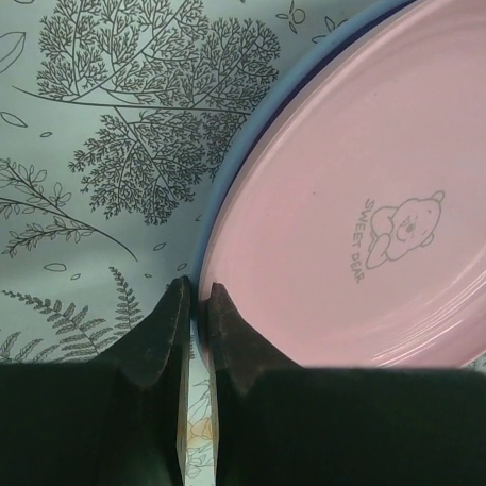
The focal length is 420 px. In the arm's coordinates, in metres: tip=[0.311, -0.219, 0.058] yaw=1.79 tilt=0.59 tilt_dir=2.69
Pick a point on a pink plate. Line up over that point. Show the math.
Pink plate: at (383, 210)
Where the gripper would land: (165, 247)
Gap right in the image ≈ 0.086 m
Gap up in the image ≈ 0.018 m
Image right, in the arm's axes = (cos(yaw), sin(yaw)) = (cos(1.79), sin(1.79)) = (-0.217, 0.976)
Image up, in the arm's axes = (-sin(yaw), cos(yaw)) = (-0.976, -0.217)
Move = gap right × image right + gap up × image up = 0.086 × (-0.217, 0.976) + 0.018 × (-0.976, -0.217) = (-0.036, 0.080) m
Target = tip + move = (0.311, -0.219) + (-0.036, 0.080) = (0.275, -0.139) m
Distance to move = √((-0.036)² + 0.080²) = 0.088 m
Lined up before moving (within 0.02 m)? 0.088 ≥ 0.02, so no
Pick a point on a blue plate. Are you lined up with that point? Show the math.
Blue plate: at (364, 21)
Where the gripper would land: (165, 247)
Gap right in the image ≈ 0.046 m
Gap up in the image ≈ 0.087 m
Image right, in the arm's axes = (cos(yaw), sin(yaw)) = (cos(1.79), sin(1.79)) = (-0.217, 0.976)
Image up, in the arm's axes = (-sin(yaw), cos(yaw)) = (-0.976, -0.217)
Move = gap right × image right + gap up × image up = 0.046 × (-0.217, 0.976) + 0.087 × (-0.976, -0.217) = (-0.095, 0.026) m
Target = tip + move = (0.311, -0.219) + (-0.095, 0.026) = (0.216, -0.193) m
Distance to move = √((-0.095)² + 0.026²) = 0.098 m
Lined up (within 0.02 m)? 0.098 ≥ 0.02, so no
